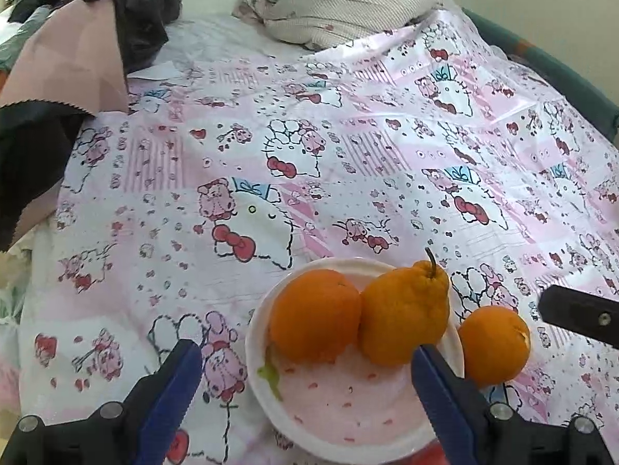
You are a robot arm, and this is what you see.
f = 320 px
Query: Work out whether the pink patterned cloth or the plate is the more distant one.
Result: pink patterned cloth
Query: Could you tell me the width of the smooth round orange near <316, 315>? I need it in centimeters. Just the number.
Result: 7.1
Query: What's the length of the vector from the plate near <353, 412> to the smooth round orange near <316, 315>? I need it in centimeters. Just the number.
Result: 10.0
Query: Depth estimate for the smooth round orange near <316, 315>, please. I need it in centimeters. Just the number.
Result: 23.2
